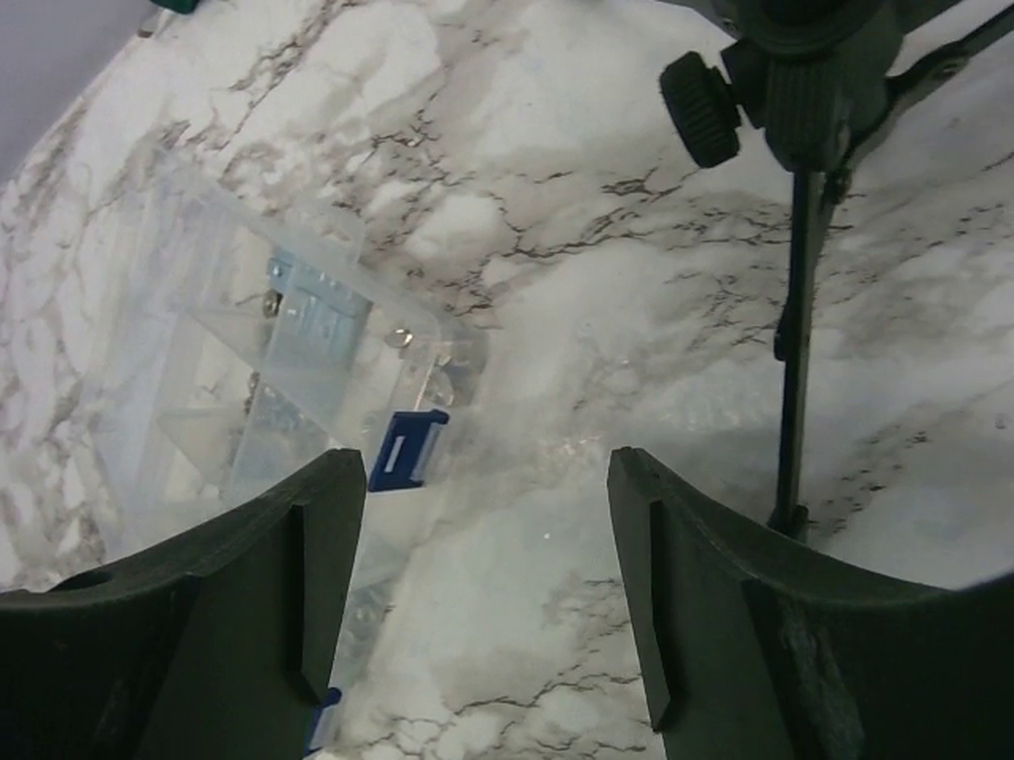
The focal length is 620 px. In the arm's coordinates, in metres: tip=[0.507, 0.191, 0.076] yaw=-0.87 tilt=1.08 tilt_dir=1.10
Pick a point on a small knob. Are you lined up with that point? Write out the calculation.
Small knob: pixel (694, 91)
Spot straight below the gripper: (595, 457)
Offset right in the image ≈ 0.056 m
Offset up in the image ≈ 0.071 m
Image right, in the arm's axes = (cos(yaw), sin(yaw)) = (cos(-0.87), sin(-0.87)) = (0.645, -0.764)
Image up, in the arm's axes = (-sin(yaw), cos(yaw)) = (0.764, 0.645)
Move = offset right × image right + offset up × image up = 0.056 × (0.645, -0.764) + 0.071 × (0.764, 0.645) = (0.090, 0.003) m
Goal = tip + move = (0.507, 0.191) + (0.090, 0.003) = (0.597, 0.194) m
Distance to move = √(0.090² + 0.003²) = 0.090 m
Lined up (within 0.02 m)? 0.090 ≥ 0.02, so no
